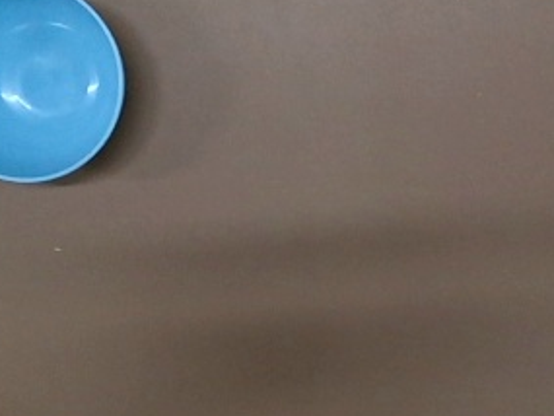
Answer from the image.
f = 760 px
camera to point [146, 280] distance pls
Use millimetres. -> Close to 567 millimeters.
Would you say point [389, 319] lies more than 270 millimeters from where the camera is? Write 1 for yes and 0 for no. -> 1
What's the straight distance from point [504, 96] over to point [59, 403], in millimetres? -> ~402 millimeters
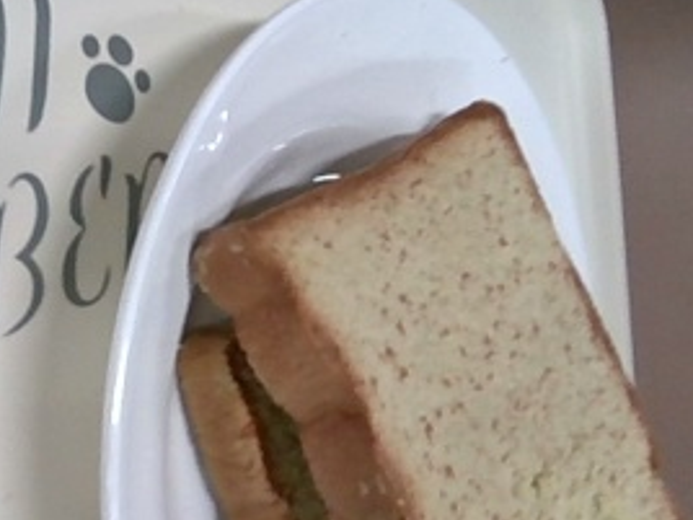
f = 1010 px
camera to point [368, 479] distance pls
Use millimetres. -> Close to 198 millimeters.
Would you say point [562, 477] lies more than 100 millimeters from where the camera is? Write 1 for yes and 0 for no. -> 1
What's the straight distance from point [368, 479] over to point [42, 45], in millimetres? -> ~109 millimeters
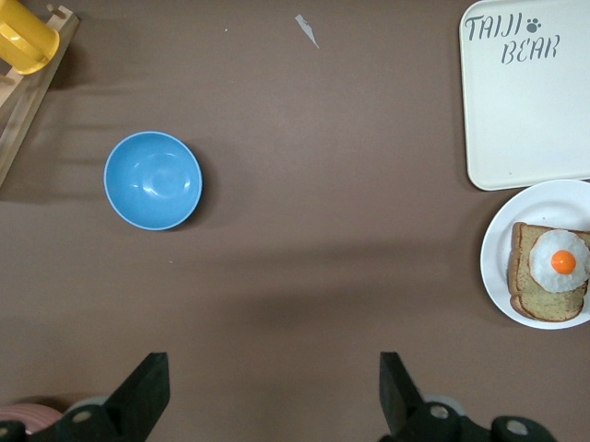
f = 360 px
camera to point [514, 332] distance pls
Use millimetres. -> Close to 557 millimeters.
Would you say point [376, 214] lies more than 410 millimeters from where the camera is? Write 1 for yes and 0 for no. -> 1
What's the straight distance from point [366, 399] over to point [445, 128], in millimetres? -> ~439 millimeters
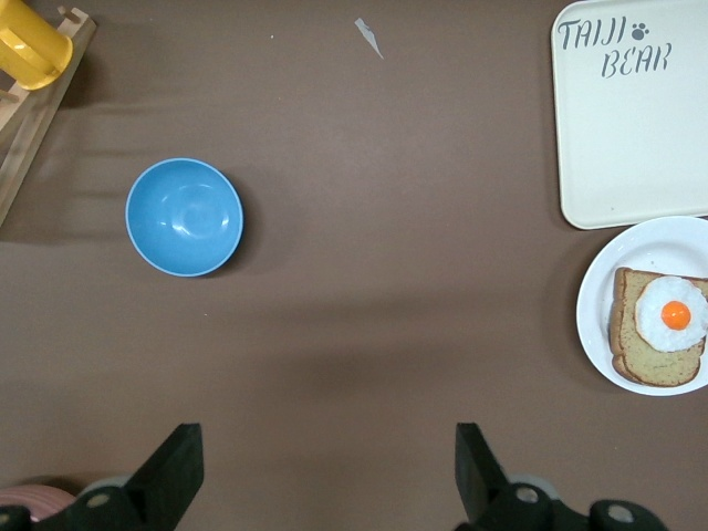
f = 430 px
camera to point [364, 387] distance pls
Use millimetres. -> Close to 559 millimeters.
Would you say point [460, 20] lies more than 720 millimeters from where the camera is? Write 1 for yes and 0 for no. -> 0
What's the straight distance from point [589, 262] over to point [257, 139], in millimetres? -> ~441 millimeters
